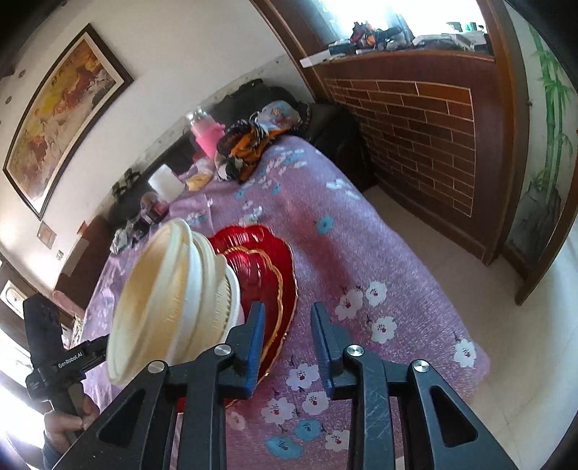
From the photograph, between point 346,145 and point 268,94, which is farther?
point 268,94

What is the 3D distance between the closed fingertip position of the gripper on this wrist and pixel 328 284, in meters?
0.074

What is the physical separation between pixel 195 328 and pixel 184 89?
1.959 metres

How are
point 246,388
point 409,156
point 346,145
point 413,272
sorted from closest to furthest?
point 246,388 → point 413,272 → point 409,156 → point 346,145

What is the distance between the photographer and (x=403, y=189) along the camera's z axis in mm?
1038

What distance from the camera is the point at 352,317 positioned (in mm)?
160

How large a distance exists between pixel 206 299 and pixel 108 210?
2327 millimetres

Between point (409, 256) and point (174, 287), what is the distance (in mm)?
178

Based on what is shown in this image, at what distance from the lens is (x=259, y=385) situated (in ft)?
0.528

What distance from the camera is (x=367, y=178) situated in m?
1.299

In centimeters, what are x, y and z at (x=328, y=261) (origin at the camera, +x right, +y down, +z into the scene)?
(4.0, 1.1, 20.4)

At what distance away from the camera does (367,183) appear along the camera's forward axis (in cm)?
131.3

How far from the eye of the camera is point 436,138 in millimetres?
586

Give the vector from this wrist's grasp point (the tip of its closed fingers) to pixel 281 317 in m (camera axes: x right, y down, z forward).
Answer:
(-0.004, 0.017, 0.038)

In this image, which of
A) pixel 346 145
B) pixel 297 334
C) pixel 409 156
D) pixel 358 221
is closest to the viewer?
pixel 297 334

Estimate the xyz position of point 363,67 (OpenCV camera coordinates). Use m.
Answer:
(0.315, -0.733, 0.625)

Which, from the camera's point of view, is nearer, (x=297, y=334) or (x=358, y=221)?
(x=297, y=334)

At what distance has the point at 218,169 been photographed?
49.6 centimetres

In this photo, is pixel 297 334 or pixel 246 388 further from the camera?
pixel 297 334

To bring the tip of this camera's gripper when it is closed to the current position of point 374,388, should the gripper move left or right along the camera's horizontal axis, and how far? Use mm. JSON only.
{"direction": "right", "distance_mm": 28}

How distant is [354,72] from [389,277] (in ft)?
3.226

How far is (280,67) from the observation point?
1388 mm

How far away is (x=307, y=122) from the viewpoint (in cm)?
114.7

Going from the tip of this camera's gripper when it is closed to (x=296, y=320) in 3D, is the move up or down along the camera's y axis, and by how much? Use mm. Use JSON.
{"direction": "down", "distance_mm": 27}

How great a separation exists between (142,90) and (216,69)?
0.643 m

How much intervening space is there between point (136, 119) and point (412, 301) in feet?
6.954

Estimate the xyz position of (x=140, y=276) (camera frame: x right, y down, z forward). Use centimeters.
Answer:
(-15.1, 2.8, 19.5)
